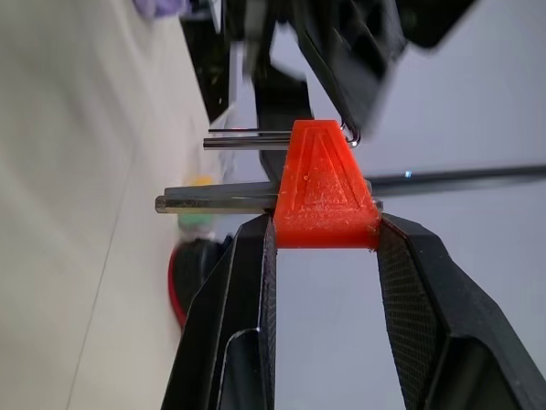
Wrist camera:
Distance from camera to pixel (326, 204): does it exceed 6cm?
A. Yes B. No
A
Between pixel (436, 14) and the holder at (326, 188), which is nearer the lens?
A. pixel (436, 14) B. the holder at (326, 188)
B
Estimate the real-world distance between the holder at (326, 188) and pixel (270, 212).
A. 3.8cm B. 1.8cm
B
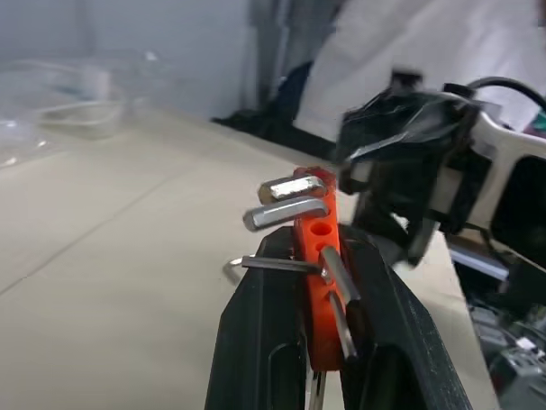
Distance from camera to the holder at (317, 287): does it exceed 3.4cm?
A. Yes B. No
A
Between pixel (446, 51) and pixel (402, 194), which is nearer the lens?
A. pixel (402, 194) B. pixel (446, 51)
A
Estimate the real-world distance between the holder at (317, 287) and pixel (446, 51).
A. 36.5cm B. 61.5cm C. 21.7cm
B
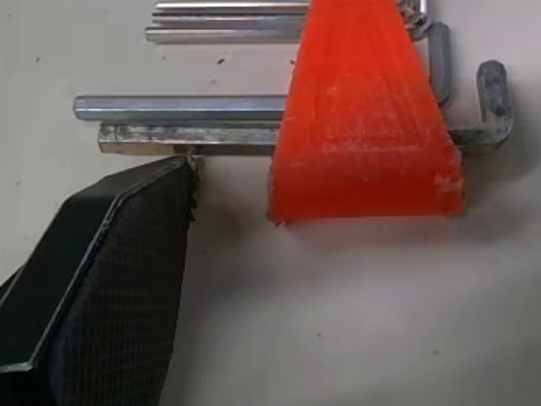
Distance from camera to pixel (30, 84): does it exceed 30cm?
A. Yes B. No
B
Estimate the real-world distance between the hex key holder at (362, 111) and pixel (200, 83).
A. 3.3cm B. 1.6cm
A
